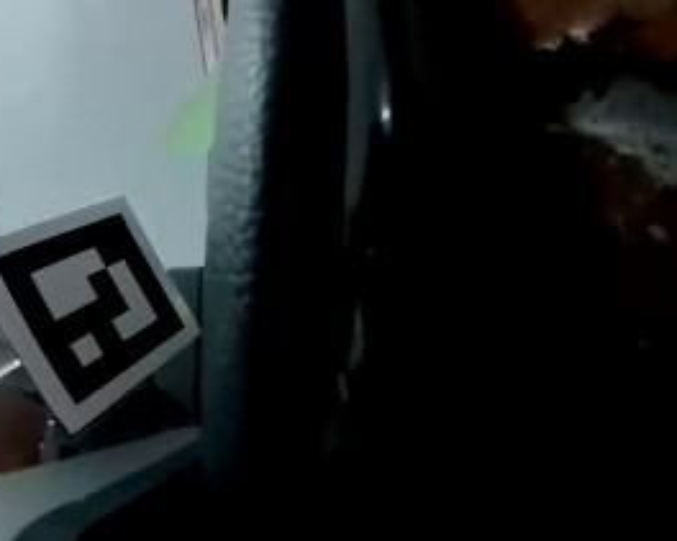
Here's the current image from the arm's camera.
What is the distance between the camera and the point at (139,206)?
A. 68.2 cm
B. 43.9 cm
A
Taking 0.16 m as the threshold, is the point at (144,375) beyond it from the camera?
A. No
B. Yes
A
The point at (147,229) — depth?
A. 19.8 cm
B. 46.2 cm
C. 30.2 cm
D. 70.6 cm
D
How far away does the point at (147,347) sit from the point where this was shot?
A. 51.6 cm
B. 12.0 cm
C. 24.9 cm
B
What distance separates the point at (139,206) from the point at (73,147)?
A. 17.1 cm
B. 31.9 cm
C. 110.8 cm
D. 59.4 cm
A
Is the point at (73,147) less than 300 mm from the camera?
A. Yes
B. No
B
